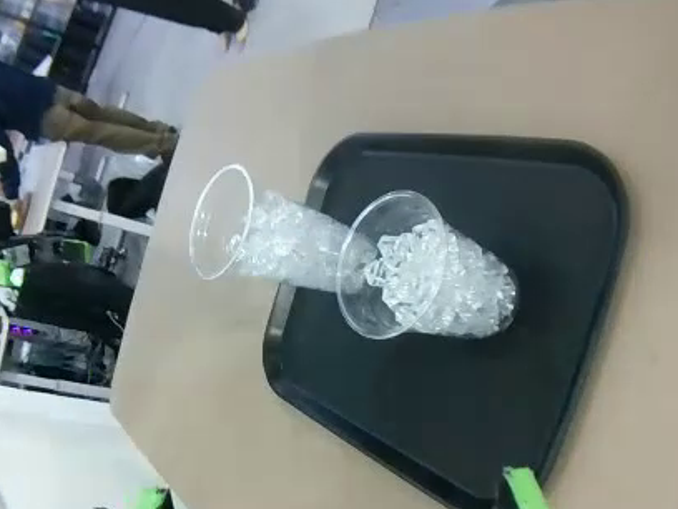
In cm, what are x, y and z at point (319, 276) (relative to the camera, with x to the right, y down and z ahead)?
(-1.4, 1.7, 45.1)

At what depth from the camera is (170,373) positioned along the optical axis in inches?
29.59

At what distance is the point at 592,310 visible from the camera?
1.186 ft

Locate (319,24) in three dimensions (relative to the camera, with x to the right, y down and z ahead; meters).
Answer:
(-0.056, -0.859, 2.153)

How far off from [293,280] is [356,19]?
171.2 cm

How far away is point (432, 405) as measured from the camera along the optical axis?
437mm

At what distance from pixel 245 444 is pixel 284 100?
1.345 feet

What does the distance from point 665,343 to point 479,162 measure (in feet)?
0.670

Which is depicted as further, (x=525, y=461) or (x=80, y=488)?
(x=80, y=488)

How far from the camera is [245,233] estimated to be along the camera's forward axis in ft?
1.419

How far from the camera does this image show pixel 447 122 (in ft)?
1.722

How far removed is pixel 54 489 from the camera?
5.018 ft

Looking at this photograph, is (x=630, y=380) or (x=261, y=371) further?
(x=261, y=371)

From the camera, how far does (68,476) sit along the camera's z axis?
1592mm

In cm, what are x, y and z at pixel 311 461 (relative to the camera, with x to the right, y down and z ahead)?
(-2.3, 18.6, 52.4)

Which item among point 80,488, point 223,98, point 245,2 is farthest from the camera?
point 245,2

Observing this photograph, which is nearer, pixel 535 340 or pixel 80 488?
pixel 535 340

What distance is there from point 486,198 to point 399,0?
5.062ft

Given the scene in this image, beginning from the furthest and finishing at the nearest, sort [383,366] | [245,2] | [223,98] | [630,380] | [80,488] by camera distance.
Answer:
[245,2] > [80,488] > [223,98] > [383,366] > [630,380]

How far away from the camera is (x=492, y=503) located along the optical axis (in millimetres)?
371

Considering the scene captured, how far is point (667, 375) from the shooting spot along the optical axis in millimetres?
318

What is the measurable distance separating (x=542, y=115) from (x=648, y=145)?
3.98 inches

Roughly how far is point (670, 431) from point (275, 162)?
53.0cm
